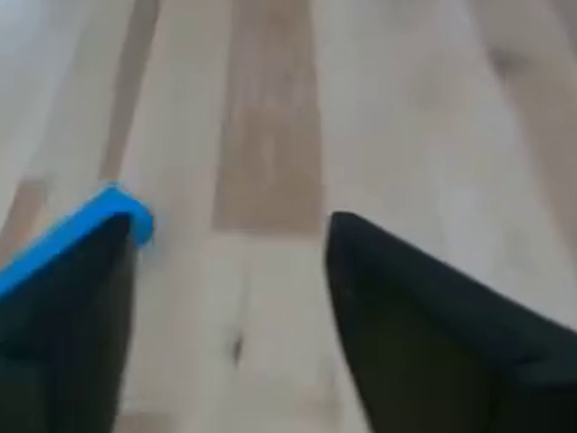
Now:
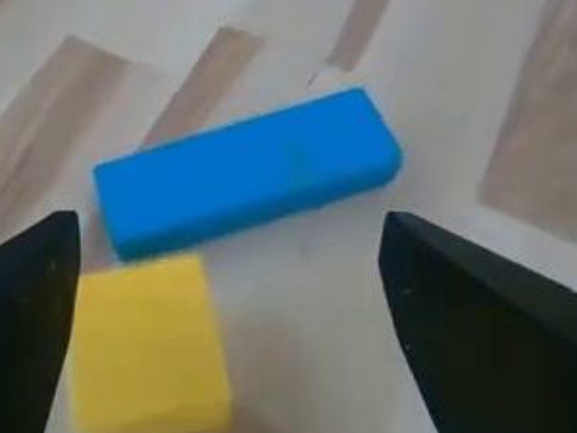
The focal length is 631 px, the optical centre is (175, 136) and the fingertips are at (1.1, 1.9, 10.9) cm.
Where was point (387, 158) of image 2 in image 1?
[145, 223]
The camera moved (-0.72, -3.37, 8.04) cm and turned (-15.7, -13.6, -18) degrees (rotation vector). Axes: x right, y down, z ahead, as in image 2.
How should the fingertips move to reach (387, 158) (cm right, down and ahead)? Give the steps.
In image 1: (145, 223)
Lens distortion: small
Corrected for the turn = (145, 223) rotated by (15.7, 13.6, 18) degrees = (296, 61)
Disparity in y = 61 − 158 = -97 px
Pixels from centre = 61 − 136 = -75 px
Depth = (focal length × move down − pixels from centre × move ahead) / disparity = (631 × (-3.37) − (-75) × 8.04) / (-97) = (-2126.47 − (-603)) / (-97) = -1523.47 / (-97) = 15.7 cm
Right of the camera = (x − centre x) × depth / focal length = (387 − 175) × 15.7 / 631 = 5.3 cm
Down from the camera = (y − centre y) × depth / focal length = (158 − 136) × 15.7 / 631 = 0.5 cm
From the fingertips = (right, down, depth) − fingertips = (5.3, 0.5, 15.7) − (1.1, 1.9, 10.9) = (4.2, -1.4, 4.8) cm
Would the fingertips close on that exact spot? no
